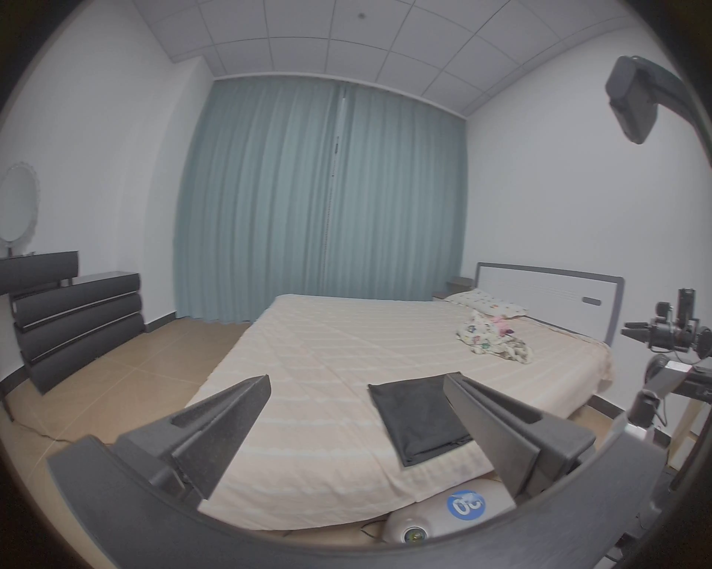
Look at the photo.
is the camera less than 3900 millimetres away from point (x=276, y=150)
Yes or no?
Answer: yes
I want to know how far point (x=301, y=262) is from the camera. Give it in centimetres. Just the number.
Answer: 188.3
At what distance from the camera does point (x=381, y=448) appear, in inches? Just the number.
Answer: 11.7
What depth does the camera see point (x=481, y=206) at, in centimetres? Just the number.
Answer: 190.3
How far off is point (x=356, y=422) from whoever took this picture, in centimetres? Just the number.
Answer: 36.1
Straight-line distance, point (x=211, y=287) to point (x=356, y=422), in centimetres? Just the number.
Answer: 206.4
